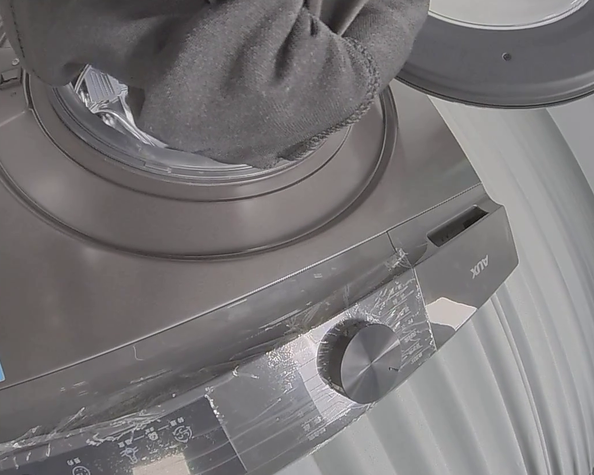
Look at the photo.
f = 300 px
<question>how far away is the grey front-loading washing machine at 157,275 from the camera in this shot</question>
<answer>185mm.</answer>
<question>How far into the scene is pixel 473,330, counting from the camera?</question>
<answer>961mm.</answer>
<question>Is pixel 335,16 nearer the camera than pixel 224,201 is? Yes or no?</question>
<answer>Yes.</answer>
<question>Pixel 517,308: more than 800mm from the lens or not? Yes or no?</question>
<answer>Yes.</answer>
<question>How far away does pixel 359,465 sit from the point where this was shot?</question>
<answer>664mm.</answer>
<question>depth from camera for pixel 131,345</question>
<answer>164mm.</answer>
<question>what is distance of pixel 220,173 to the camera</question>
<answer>231mm.</answer>
